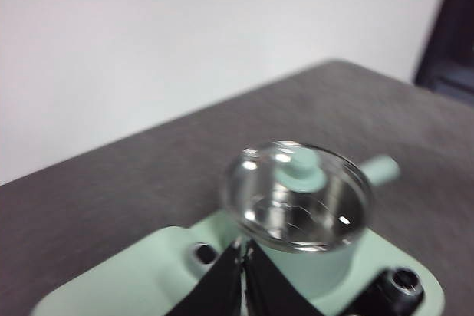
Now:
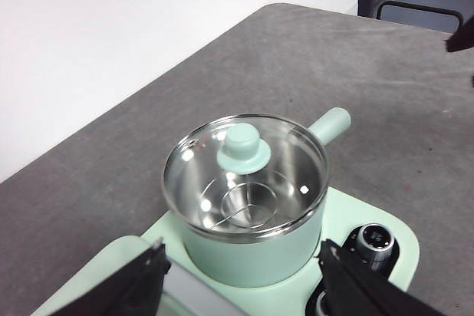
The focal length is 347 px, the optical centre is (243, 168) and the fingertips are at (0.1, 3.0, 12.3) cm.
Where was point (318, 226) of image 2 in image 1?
[348, 260]
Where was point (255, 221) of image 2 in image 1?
[291, 240]
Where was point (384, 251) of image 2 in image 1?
[411, 295]
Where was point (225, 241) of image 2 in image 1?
[268, 245]
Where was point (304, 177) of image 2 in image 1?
[346, 211]
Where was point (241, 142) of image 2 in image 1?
[303, 163]
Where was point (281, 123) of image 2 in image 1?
[336, 158]
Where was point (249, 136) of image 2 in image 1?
[311, 160]
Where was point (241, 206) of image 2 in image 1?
[280, 225]
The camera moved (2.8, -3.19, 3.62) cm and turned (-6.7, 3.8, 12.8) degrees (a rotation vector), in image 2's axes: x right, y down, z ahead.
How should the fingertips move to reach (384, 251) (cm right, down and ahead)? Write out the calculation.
Match in image 1: (411, 295)
Lens distortion: small
Without the rotation = (411, 295) rotated by (6.7, -3.8, -12.8) degrees = (397, 213)
Disparity in y = 213 - 251 = -38 px
Pixels from centre = 213 - 168 = 45 px
Depth = (focal length * move down - pixels from centre * move ahead) / disparity = (347 * (-3.19) - 45 * 3.62) / (-38) = (-1106.93 - 162.9) / (-38) = -1269.83 / (-38) = 33.4 cm
Right of the camera = (x - centre x) * depth / focal length = (384 - 243) * 33.4 / 347 = 13.6 cm
Down from the camera = (y - centre y) * depth / focal length = (251 - 168) * 33.4 / 347 = 8.0 cm
Offset = (right, down, depth) - fingertips = (13.6, 8.0, 33.4) - (0.1, 3.0, 12.3) = (13.5, 5.0, 21.1) cm
Between the fingers? no
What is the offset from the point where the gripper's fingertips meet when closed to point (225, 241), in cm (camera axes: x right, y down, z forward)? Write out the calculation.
Match in image 1: (268, 245)
Lens distortion: small
Without the rotation = (268, 245) rotated by (6.7, -3.8, -12.8) degrees = (256, 199)
Disparity in y = 199 - 241 = -42 px
Pixels from centre = 199 - 168 = 31 px
Depth = (focal length * move down - pixels from centre * move ahead) / disparity = (347 * (-3.19) - 31 * 3.62) / (-42) = (-1106.93 - 112.22) / (-42) = -1219.15 / (-42) = 29.0 cm
Right of the camera = (x - centre x) * depth / focal length = (225 - 243) * 29.0 / 347 = -1.5 cm
Down from the camera = (y - centre y) * depth / focal length = (241 - 168) * 29.0 / 347 = 6.1 cm
Offset = (right, down, depth) - fingertips = (-1.5, 6.1, 29.0) - (0.1, 3.0, 12.3) = (-1.6, 3.1, 16.7) cm
Between the fingers? no
